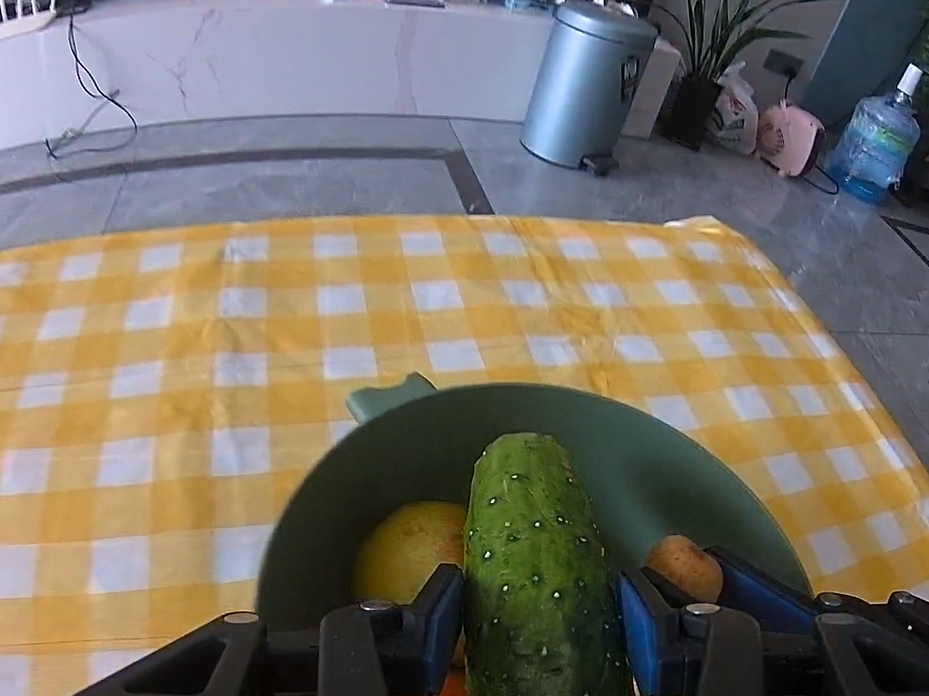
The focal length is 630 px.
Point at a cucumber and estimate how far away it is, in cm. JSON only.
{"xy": [549, 676], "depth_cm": 12.2}
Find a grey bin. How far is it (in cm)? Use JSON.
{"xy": [595, 57], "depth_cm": 124.0}
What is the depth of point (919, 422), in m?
1.20
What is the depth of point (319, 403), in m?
0.32
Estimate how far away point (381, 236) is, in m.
0.42
